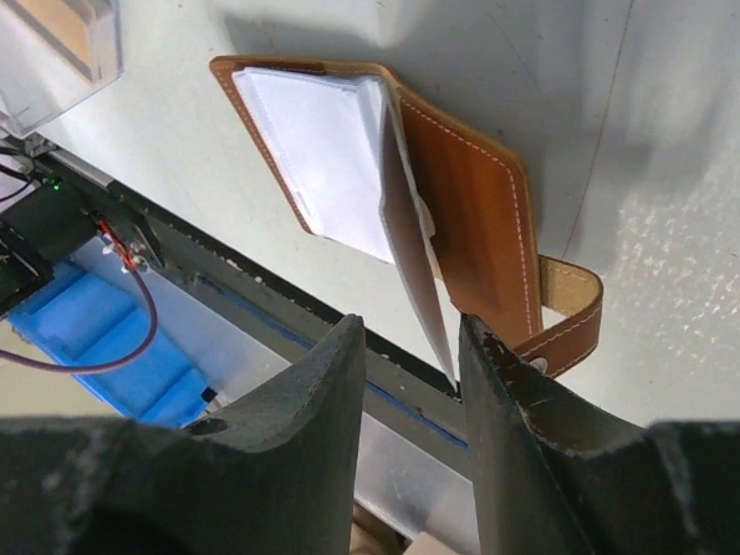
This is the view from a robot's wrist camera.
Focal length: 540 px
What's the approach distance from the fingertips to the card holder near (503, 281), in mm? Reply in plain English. The card holder near (503, 281) lies ahead of the gripper tips, along the gripper axis, by 40 millimetres.
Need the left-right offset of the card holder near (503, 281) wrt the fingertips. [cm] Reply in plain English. The sideways correction needed to align the end effector with the card holder near (503, 281) is 3.4 centimetres to the right.
